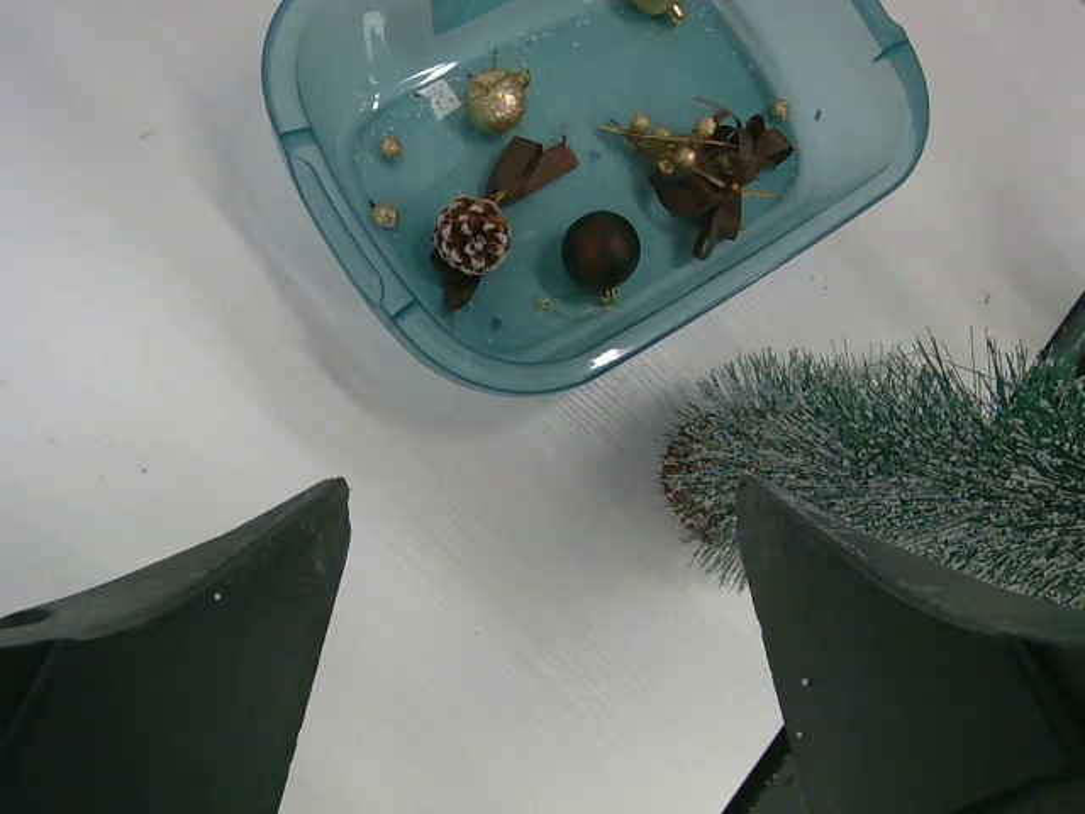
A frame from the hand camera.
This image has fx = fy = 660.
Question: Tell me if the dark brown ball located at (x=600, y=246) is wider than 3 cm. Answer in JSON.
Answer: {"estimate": true}

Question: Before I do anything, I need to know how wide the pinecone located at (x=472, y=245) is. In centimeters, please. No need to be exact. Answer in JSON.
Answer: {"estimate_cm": 4}

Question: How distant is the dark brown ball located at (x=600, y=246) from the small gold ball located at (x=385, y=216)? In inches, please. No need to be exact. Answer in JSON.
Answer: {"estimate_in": 5}

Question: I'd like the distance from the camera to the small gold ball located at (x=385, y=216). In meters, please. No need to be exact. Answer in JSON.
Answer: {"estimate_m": 0.39}

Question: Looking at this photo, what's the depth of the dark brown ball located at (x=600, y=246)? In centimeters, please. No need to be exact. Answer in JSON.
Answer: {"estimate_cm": 39}

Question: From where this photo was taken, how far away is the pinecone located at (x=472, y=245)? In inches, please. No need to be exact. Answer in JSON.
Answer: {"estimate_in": 15}

